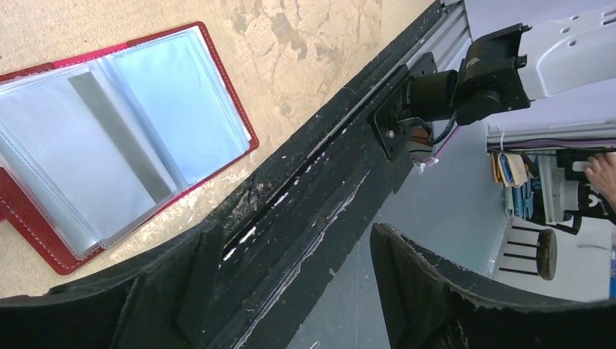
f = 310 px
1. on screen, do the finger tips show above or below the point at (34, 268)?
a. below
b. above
b
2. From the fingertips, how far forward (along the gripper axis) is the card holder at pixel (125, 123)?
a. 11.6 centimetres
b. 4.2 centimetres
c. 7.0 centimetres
c
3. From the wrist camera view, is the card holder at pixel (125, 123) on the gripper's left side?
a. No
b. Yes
b
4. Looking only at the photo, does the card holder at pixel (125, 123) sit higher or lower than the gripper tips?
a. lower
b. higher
b
